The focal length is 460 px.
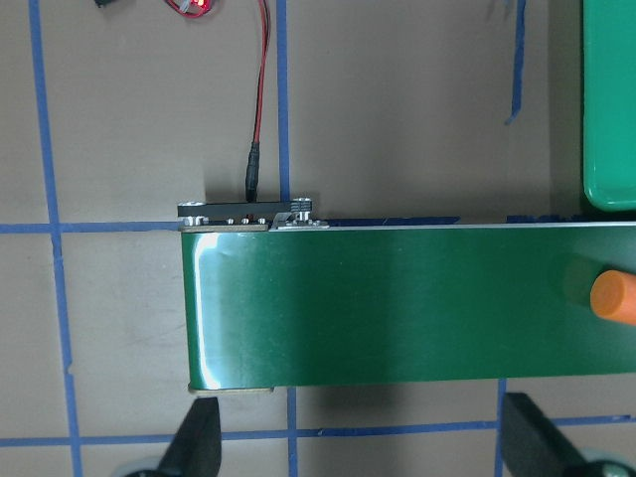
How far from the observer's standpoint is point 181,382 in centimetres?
50.6

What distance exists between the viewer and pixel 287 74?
468 millimetres

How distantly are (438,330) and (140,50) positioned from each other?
0.40 m

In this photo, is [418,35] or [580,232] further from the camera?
[418,35]

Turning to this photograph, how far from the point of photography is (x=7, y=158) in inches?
18.25

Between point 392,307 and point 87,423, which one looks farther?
point 87,423

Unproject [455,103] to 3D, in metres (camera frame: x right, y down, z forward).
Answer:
(0.141, -0.143, 0.482)

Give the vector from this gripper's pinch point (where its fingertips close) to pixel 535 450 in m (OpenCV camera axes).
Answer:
(0.044, -0.002, -0.039)

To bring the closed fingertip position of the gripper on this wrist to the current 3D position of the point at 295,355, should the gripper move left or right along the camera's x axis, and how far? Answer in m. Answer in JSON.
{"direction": "left", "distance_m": 0.036}

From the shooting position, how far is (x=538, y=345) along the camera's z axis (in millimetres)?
445

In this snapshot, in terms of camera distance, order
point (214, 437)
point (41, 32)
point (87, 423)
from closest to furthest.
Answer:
point (214, 437) → point (41, 32) → point (87, 423)

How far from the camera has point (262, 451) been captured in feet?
1.71

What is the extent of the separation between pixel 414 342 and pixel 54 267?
0.38 meters

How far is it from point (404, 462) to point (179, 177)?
0.41 m

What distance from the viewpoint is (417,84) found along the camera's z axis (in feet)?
1.57

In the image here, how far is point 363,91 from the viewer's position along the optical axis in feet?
1.56

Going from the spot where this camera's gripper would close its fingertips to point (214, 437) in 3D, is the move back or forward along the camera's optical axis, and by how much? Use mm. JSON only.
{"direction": "back", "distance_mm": 21}

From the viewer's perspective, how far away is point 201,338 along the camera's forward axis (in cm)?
42.5

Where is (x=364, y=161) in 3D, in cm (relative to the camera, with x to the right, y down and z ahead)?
(4.6, -8.3, 48.5)

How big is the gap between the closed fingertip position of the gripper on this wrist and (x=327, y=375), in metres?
0.28

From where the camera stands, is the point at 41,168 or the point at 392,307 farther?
the point at 41,168

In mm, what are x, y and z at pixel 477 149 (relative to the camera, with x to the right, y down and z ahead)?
(167, -96, 490)

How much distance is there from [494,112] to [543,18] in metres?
0.11

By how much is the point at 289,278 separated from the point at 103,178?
0.730 ft

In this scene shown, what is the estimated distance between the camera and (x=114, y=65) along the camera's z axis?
45.7 centimetres

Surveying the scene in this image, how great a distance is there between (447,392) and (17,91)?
553 mm

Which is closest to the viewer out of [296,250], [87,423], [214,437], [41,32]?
[214,437]
